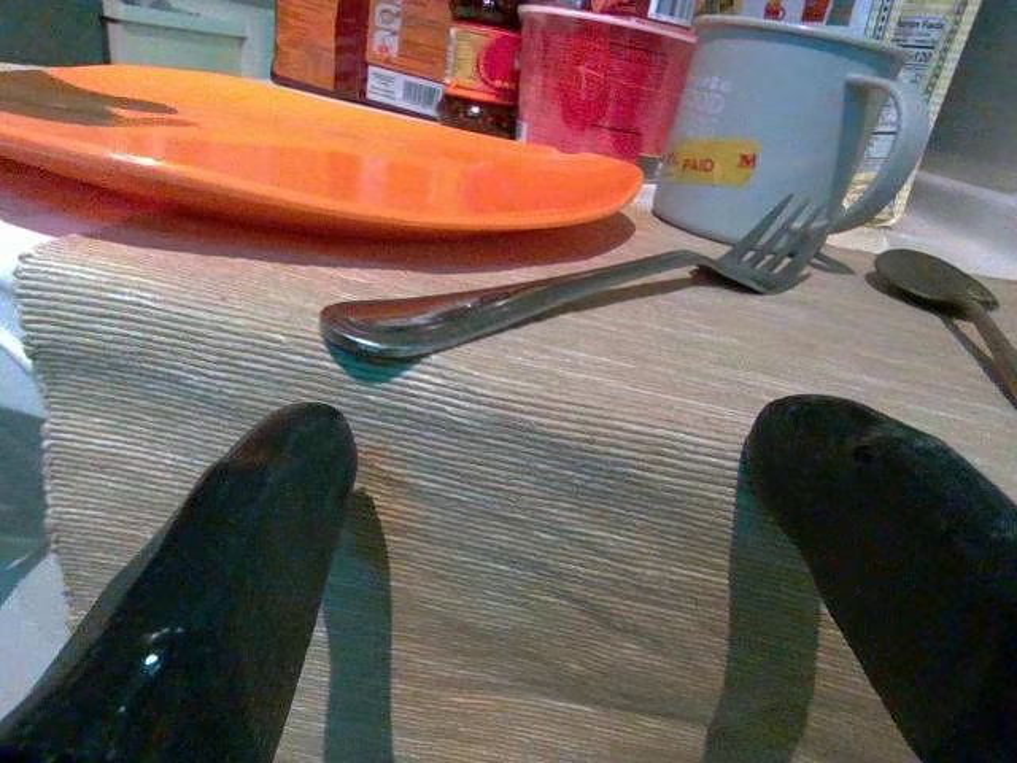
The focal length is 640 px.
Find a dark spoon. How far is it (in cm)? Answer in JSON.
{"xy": [919, 274], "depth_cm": 24.0}
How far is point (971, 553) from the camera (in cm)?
6.2
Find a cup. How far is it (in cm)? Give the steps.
Position in the image: (782, 99)
Opposite edges: (677, 111), (913, 168)
Size in the image = √((913 − 677)² + (168 − 111)²) = 243 px
Physical size ≈ 9.4 cm
Distance = focal length × physical size / size in the image = 640 × 9.4 / 243 = 24.8 cm
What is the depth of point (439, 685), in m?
0.13
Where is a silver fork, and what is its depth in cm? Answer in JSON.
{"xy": [386, 329], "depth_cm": 11.1}
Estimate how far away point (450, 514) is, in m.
0.11
